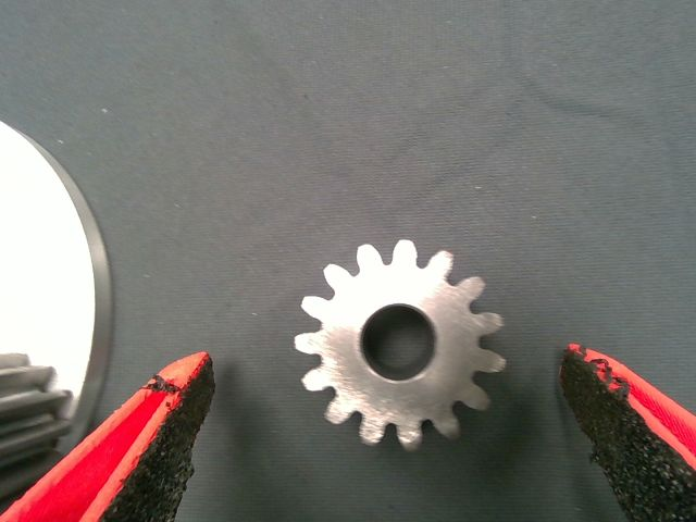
How far away from the viewer does the point at 495,243 sit, in mm?
Answer:
About 109 mm
ok so the point at 189,59 and the point at 665,285, which one is further away from the camera in this shot
Answer:
The point at 189,59
Relative to the camera, is the point at 303,346 farther off than the point at 211,496? True or false?
Answer:
False
Checking: how far is the point at 665,285 from the point at 675,209, in mm?
Answer:
About 20 mm
